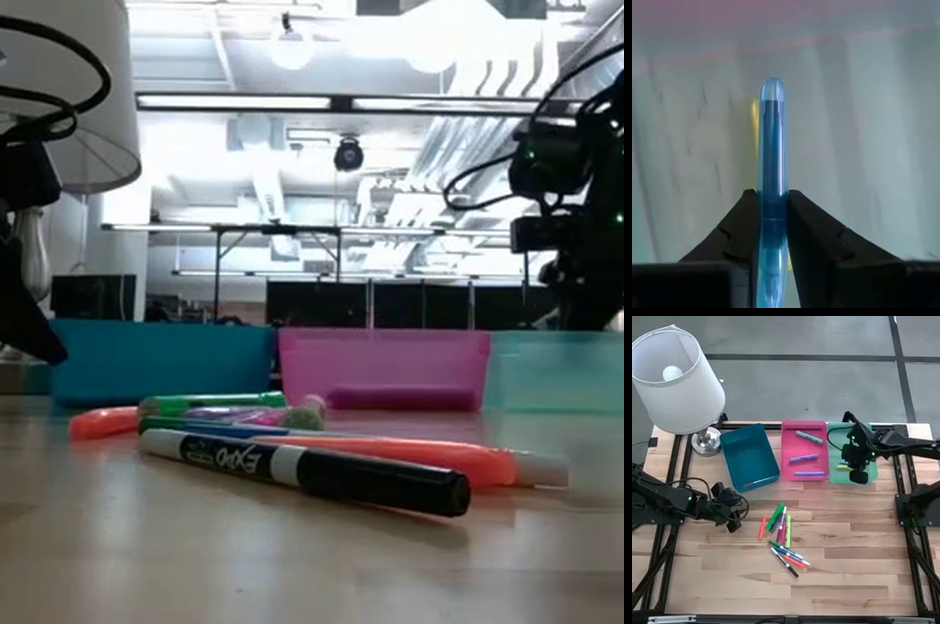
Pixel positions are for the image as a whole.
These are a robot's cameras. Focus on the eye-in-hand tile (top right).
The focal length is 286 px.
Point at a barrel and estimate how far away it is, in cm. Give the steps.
Pixel: (770, 201)
Endpoints: (758, 194), (787, 195)
Size in the image = sqrt((787 - 758)^2 + (195 - 194)^2) = 29 px
Real size ≈ 1.0 cm
Depth = focal length * real size / size in the image = 286 * 1.0 / 29 = 9.9 cm
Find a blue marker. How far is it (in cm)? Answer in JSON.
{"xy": [772, 145], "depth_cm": 10.4}
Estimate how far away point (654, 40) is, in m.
0.15
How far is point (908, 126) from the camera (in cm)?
16.0
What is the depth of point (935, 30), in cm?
16.0
